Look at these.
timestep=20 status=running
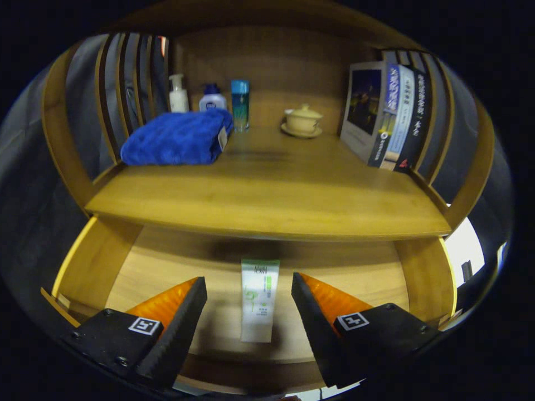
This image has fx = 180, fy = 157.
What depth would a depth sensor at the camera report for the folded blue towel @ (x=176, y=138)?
Roughly 10 inches from the viewpoint.
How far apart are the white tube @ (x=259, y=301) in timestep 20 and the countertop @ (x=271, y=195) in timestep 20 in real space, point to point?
Straight line: 6 inches.
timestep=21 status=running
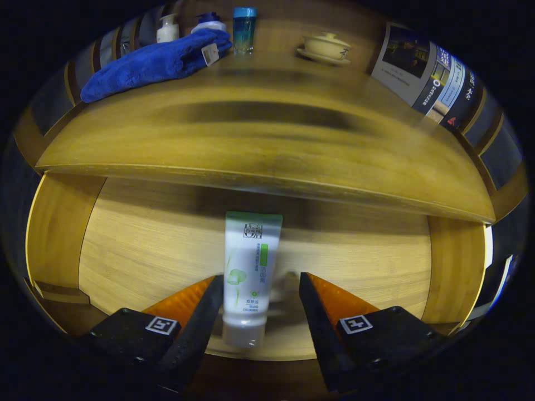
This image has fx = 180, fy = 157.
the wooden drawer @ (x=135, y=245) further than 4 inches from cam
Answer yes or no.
Yes.
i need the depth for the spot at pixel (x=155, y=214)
Somewhere near 7 inches.
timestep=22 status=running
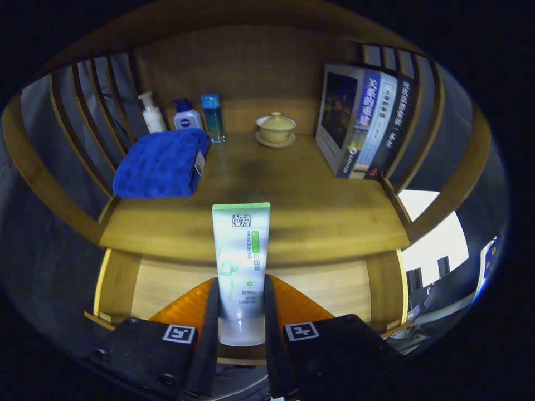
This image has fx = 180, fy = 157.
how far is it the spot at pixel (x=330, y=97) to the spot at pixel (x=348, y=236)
The distance is about 13 inches.
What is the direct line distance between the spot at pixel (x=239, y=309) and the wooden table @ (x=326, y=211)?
Around 10 inches, point to point.
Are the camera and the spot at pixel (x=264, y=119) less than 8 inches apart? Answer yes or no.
No.
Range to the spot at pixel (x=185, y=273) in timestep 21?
Looks like 6 inches.
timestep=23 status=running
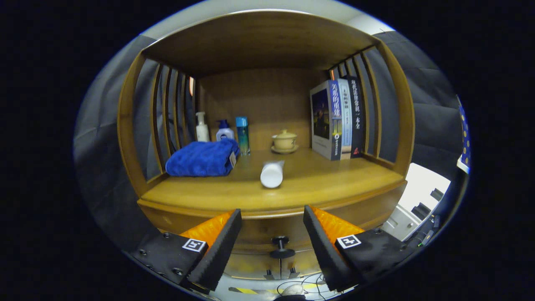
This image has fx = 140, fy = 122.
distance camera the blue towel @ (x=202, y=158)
I'd estimate 12 inches.
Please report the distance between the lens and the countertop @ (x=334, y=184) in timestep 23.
It's roughly 10 inches from the lens.
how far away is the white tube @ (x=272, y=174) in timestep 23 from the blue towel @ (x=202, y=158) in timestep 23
approx 7 inches
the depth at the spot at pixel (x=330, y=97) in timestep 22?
About 13 inches.
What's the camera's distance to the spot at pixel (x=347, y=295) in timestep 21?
That's 4 inches.
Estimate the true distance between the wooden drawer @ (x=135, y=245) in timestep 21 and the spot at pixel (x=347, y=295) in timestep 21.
Somewhere around 8 inches.
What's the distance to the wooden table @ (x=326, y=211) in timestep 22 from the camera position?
Looks like 12 inches.
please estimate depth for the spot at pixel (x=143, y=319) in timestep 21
About 2 inches from the camera.
